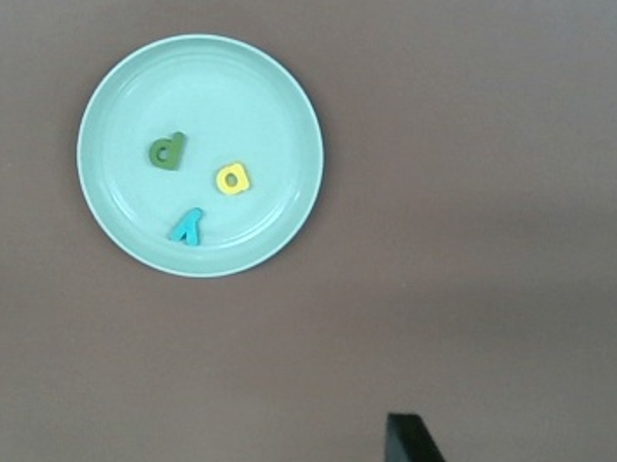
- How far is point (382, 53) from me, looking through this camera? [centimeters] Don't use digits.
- fifty-five centimetres
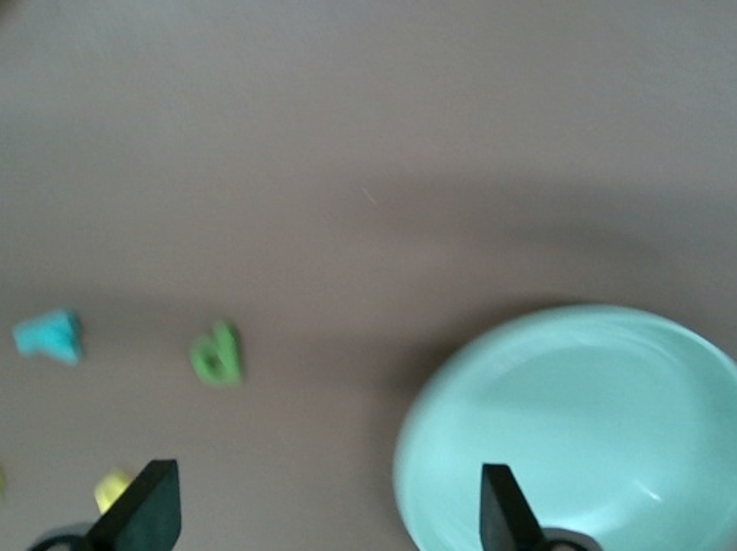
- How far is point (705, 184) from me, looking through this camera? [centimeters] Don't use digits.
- twenty-eight centimetres
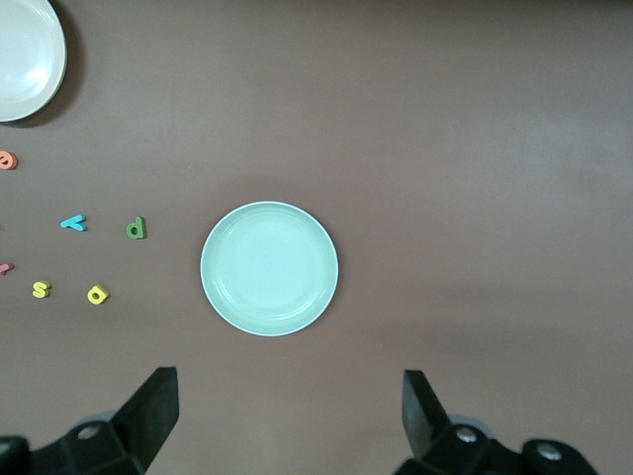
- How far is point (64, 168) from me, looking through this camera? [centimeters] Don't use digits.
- fifty-six centimetres
